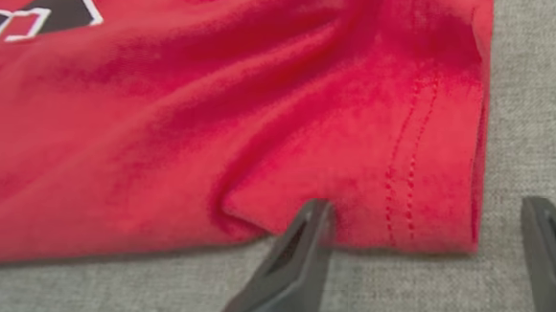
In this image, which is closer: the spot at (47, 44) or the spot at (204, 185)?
The spot at (204, 185)
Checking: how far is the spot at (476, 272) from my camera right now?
Roughly 9.6 centimetres
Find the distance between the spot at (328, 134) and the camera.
Roughly 12.7 centimetres
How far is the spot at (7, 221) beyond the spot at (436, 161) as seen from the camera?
Roughly 4.6 centimetres
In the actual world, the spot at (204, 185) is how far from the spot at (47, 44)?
Roughly 8.0 centimetres
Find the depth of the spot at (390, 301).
Roughly 10.1 centimetres
